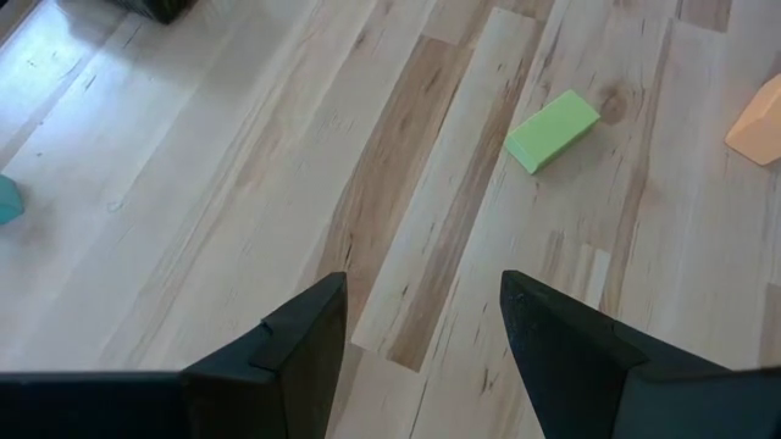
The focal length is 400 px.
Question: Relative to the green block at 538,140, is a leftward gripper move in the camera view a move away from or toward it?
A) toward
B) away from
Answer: B)

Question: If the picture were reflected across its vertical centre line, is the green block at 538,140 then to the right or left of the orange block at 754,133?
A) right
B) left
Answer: A)

